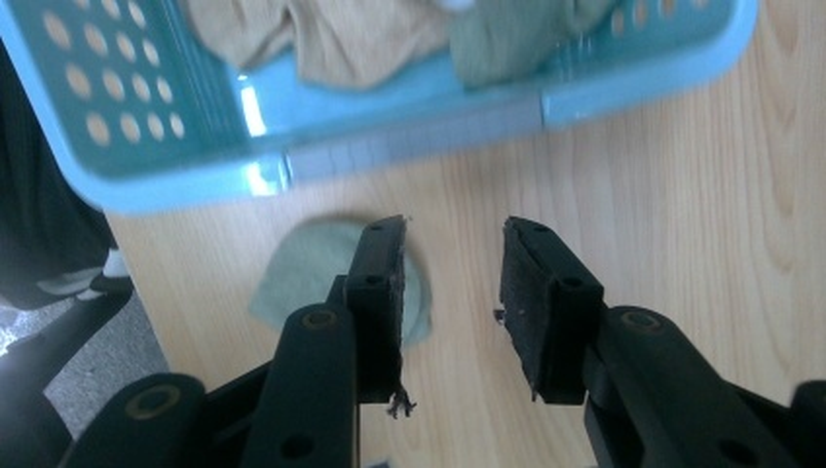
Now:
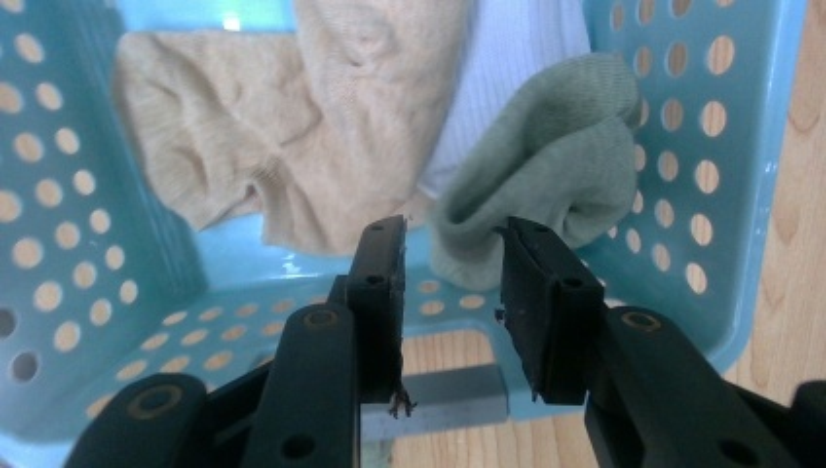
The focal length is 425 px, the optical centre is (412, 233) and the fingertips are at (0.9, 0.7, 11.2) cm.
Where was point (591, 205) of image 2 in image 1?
out of view
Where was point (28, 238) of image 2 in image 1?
[92, 26]
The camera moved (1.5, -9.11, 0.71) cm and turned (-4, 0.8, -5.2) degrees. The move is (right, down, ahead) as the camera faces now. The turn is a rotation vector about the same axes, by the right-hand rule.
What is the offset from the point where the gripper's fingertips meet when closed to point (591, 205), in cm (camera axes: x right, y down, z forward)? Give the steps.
Same point in image 1: out of view, so can't triangulate
Estimated depth ~ 14.2 cm
Right of the camera = (x - centre x) * depth / focal length = (591 - 412) * 14.2 / 425 = 6.0 cm
Down from the camera = (y - centre y) * depth / focal length = (205 - 233) * 14.2 / 425 = -0.9 cm
From the fingertips = (right, down, depth) - fingertips = (6.0, -0.9, 14.2) - (0.9, 0.7, 11.2) = (5.1, -1.6, 3.0) cm
Between the fingers? no
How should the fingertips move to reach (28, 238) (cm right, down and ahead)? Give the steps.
Same point in image 1: (92, 26)
Lens distortion: small
Without the rotation = (92, 26) rotated by (4, -0.8, 5.2) degrees = (92, -45)
Parallax in y = -45 - 238 = -283 px
Pixels from centre = -45 - 233 = -278 px
Depth = (focal length * move down - pixels from centre * move ahead) / parallax = (425 * (-9.11) - (-278) * 0.71) / (-283) = (-3871.75 - (-197.38)) / (-283) = -3674.37 / (-283) = 13.0 cm
Right of the camera ~ -11.9 cm
Down from the camera ~ 0.2 cm
From the fingertips = (right, down, depth) - fingertips = (-11.9, 0.2, 13.0) - (0.9, 0.7, 11.2) = (-12.8, -0.5, 1.8) cm
Between the fingers? no
